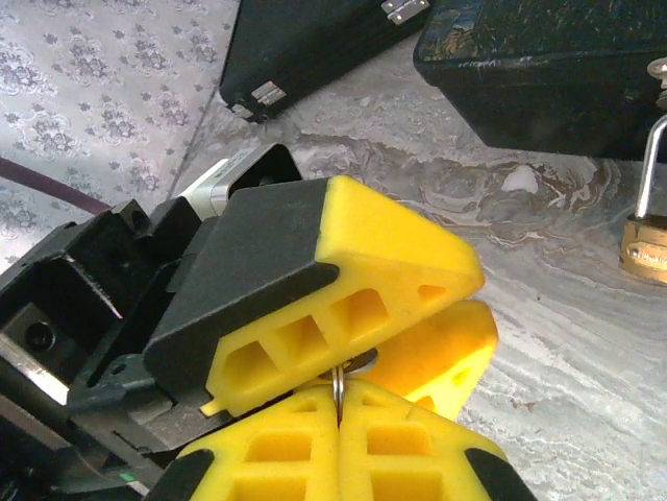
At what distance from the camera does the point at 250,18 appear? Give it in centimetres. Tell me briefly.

About 45.4 cm from the camera.

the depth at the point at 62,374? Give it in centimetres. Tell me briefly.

Close to 8.6 cm.

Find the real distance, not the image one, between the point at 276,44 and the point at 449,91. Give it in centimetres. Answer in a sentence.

It's about 22.9 cm.

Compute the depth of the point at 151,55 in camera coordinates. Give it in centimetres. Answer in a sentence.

I'd say 61.4 cm.

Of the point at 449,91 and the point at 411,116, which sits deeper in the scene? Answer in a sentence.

I'd go with the point at 411,116.

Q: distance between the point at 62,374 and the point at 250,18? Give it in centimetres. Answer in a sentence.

The distance is about 46.9 cm.

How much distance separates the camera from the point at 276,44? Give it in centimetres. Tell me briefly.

Roughly 38.2 cm from the viewpoint.

